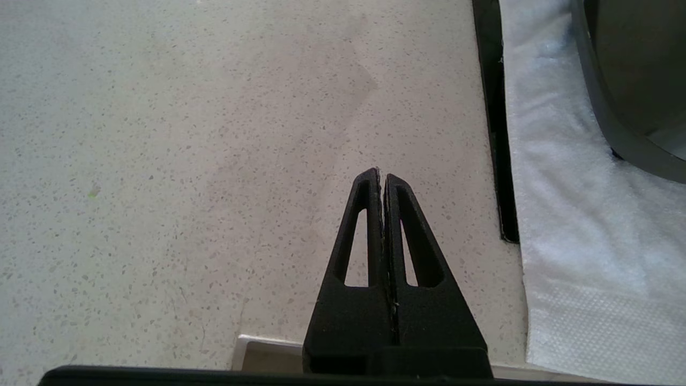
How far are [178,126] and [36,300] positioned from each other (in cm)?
19.8

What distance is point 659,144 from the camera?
11.64 inches

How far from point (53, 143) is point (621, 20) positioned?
22.69 inches

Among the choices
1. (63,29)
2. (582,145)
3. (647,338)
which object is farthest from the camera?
(63,29)

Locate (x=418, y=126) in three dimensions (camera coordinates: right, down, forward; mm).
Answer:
(82, -77, 383)

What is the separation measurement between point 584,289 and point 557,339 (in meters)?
0.05

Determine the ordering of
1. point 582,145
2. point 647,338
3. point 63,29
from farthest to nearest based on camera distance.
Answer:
point 63,29
point 582,145
point 647,338

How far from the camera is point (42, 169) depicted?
0.34 meters

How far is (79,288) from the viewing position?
29.0 centimetres

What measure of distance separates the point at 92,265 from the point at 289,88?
0.26 meters

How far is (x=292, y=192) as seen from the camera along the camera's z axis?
0.34 meters

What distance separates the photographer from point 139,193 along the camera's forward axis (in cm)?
33.3

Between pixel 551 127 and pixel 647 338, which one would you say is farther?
pixel 551 127

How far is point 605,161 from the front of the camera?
0.35 meters

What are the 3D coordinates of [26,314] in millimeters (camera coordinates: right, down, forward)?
(-256, 94, 280)

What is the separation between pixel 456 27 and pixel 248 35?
0.28m

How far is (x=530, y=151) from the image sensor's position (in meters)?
0.36

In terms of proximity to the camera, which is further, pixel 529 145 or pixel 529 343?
pixel 529 145

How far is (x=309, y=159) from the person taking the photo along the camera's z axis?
35.6 centimetres

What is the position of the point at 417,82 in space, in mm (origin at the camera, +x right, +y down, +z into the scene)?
(89, -137, 418)

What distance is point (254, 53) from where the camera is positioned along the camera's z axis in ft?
1.42

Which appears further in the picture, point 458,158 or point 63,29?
point 63,29

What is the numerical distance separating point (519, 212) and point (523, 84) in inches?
6.73
